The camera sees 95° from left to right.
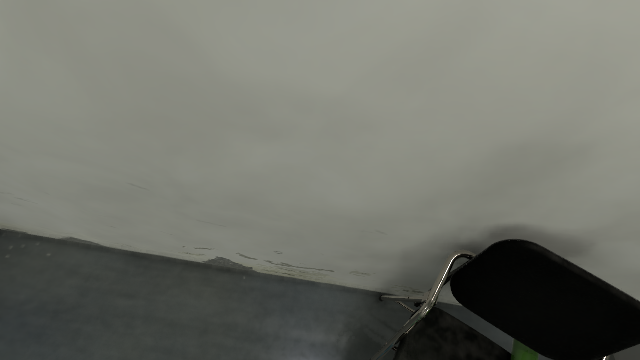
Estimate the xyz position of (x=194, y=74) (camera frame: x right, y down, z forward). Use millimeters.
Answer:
(-203, -171, 479)

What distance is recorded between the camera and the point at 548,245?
32.71 inches

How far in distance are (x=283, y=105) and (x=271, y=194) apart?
1.045 ft

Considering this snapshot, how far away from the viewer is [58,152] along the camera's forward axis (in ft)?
2.39

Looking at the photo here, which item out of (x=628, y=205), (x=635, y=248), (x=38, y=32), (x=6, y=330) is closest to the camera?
(x=38, y=32)

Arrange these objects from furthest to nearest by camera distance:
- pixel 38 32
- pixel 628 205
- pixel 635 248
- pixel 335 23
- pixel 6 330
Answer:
pixel 6 330
pixel 635 248
pixel 628 205
pixel 38 32
pixel 335 23

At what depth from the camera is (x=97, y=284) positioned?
127.8cm

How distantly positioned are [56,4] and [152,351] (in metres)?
1.25

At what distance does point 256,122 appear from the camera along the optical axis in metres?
0.56

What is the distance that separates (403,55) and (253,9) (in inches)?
8.20

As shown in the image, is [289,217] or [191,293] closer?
[289,217]

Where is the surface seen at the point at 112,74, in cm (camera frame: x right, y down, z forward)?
(-35.0, -17.8, 50.0)

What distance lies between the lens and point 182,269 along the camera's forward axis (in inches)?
53.78

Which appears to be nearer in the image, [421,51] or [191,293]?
[421,51]

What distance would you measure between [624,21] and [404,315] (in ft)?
4.46

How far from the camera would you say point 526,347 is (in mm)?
917

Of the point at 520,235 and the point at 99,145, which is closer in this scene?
the point at 99,145

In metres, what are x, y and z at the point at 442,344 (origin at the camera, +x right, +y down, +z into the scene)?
(0.390, 0.523, 0.942)

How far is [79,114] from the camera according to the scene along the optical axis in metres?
0.60

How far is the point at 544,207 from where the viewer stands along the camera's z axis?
677mm

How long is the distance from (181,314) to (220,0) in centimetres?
128.9

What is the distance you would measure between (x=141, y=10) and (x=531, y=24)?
49.9 centimetres

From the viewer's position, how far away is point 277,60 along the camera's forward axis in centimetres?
43.9
